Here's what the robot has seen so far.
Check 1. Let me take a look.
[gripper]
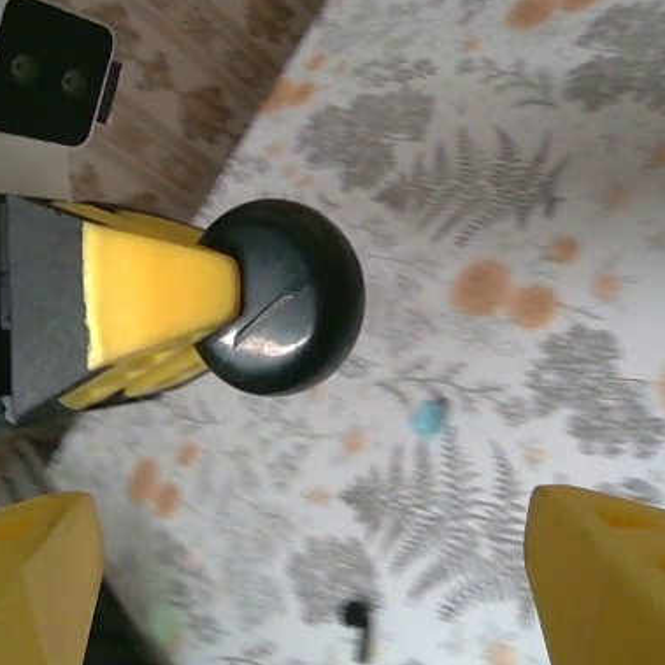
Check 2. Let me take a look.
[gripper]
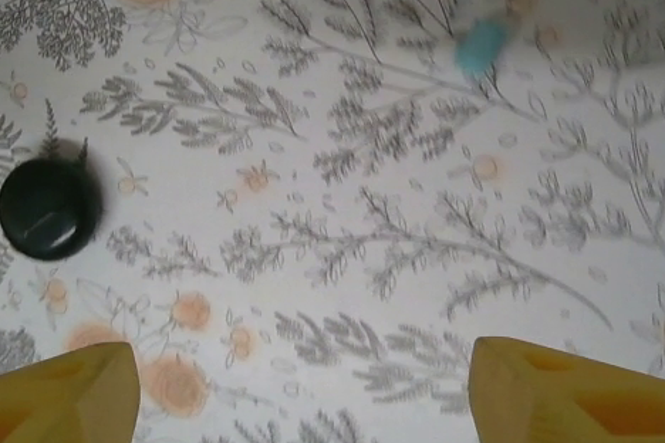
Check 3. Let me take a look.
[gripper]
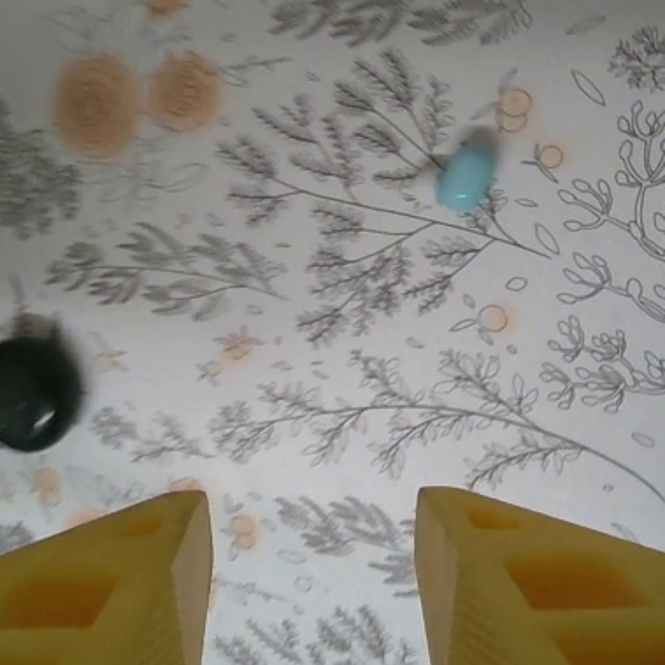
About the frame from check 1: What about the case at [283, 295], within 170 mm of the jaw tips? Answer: yes
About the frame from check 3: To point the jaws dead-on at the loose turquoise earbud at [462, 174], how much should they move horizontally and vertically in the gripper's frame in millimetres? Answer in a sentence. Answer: Correction is 48 mm to the right and 6 mm up.
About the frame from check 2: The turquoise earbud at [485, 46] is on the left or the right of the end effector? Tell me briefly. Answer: Right, I think.
